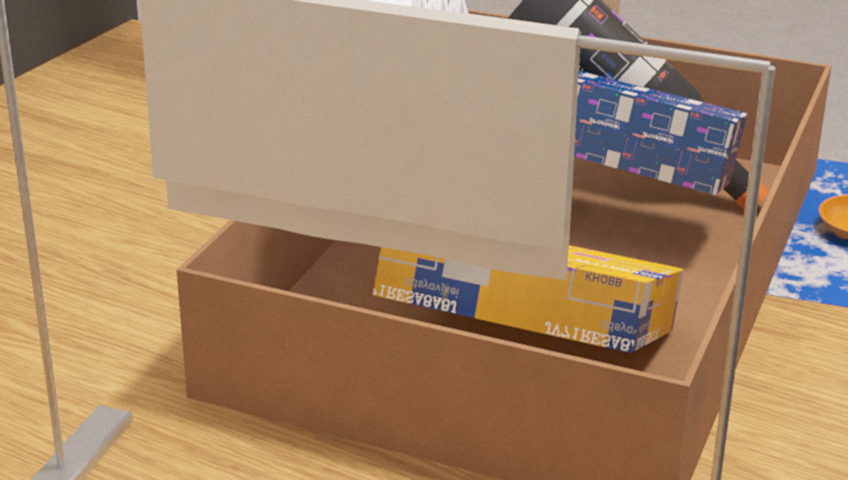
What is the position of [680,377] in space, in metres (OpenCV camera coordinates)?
(0.211, 0.113, 1.264)

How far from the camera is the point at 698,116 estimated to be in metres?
1.360

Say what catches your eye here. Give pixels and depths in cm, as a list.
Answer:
- box [656,133]: 137.6 cm

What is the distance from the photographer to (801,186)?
1488mm

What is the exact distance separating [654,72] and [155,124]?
64.8 cm

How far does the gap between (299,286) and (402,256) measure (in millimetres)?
190

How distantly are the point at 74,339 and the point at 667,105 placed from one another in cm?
55.6

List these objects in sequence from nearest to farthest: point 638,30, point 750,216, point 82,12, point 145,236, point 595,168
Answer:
1. point 750,216
2. point 145,236
3. point 595,168
4. point 82,12
5. point 638,30

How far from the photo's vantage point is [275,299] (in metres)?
1.155

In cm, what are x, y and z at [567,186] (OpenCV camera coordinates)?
(8.4, -3.1, 89.7)

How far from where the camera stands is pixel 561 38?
2.755 feet

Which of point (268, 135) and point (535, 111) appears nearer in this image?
point (535, 111)

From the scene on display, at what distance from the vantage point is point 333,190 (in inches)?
36.76

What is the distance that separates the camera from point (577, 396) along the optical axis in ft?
3.575

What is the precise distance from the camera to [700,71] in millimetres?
1585

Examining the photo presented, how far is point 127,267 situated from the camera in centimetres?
141.7

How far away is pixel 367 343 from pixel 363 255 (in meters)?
0.299

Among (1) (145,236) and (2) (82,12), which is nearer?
(1) (145,236)
